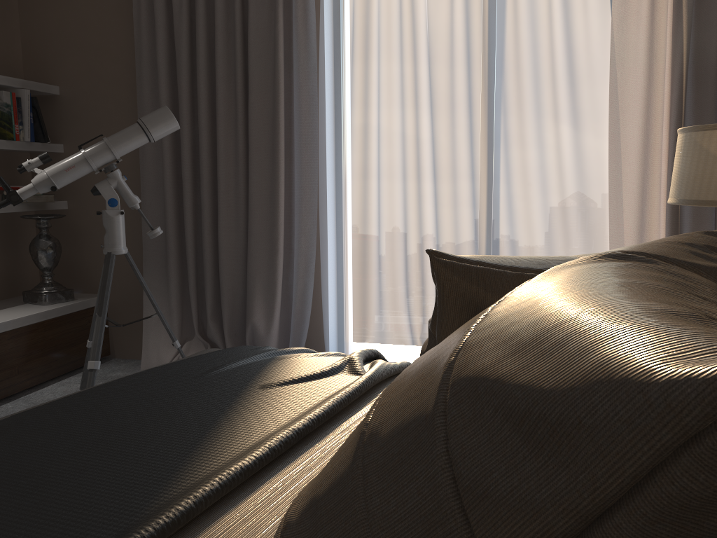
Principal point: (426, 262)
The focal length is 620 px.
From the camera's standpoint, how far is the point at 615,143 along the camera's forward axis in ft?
9.64

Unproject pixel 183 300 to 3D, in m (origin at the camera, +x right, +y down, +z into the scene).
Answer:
(-1.34, 0.21, 3.40)

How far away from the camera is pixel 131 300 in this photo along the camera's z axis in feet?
11.9

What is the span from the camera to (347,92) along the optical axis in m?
3.18

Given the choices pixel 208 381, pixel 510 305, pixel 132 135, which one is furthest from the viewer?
pixel 132 135

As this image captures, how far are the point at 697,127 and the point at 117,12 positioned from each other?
3.14 m

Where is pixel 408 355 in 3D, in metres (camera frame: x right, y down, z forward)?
(-0.10, 0.50, 3.32)

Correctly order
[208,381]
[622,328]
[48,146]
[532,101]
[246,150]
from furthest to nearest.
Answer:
[48,146] > [246,150] > [532,101] > [208,381] > [622,328]

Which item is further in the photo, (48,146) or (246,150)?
(48,146)

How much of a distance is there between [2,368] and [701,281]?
3371 mm

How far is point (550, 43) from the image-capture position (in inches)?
116

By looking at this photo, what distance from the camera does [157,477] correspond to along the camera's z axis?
36.2 inches

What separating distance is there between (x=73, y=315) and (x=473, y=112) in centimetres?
244

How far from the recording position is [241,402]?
4.05 ft

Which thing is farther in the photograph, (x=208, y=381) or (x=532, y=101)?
(x=532, y=101)

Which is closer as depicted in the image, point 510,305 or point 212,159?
point 510,305

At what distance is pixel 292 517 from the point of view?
545 mm

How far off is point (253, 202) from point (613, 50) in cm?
192

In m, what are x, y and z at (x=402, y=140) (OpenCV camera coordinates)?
(-0.12, -0.62, 3.14)

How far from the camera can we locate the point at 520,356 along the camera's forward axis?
1.29 ft

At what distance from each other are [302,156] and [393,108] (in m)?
0.53

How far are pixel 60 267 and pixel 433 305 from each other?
2270 mm

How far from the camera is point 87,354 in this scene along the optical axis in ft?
9.79
